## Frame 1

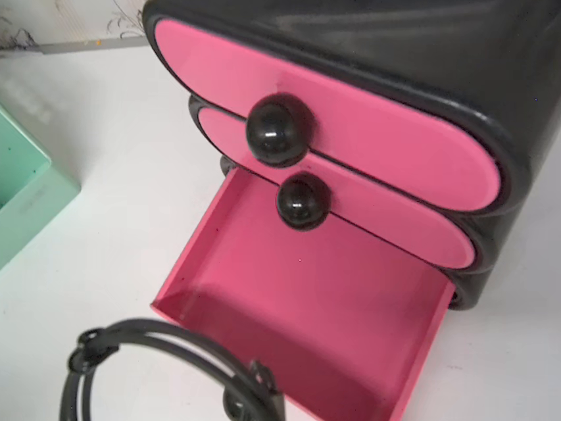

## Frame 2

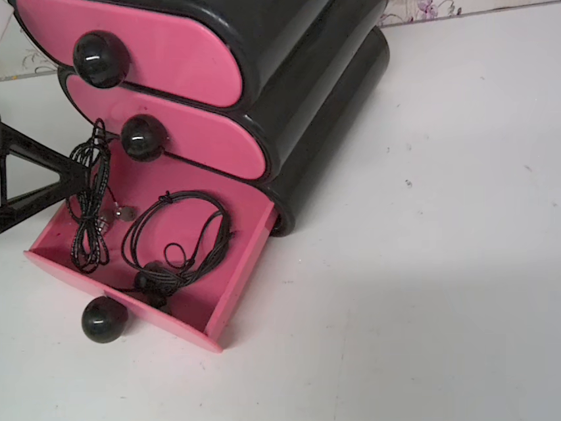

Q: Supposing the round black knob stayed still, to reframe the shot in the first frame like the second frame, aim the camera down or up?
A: Down
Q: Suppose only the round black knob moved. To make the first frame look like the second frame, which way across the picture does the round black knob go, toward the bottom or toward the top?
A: Toward the top
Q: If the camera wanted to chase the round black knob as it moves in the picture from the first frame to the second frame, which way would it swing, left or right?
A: Left
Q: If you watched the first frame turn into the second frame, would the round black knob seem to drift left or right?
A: Left
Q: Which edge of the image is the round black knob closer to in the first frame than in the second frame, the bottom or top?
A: Bottom
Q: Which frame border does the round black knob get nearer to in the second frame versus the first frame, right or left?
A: Left
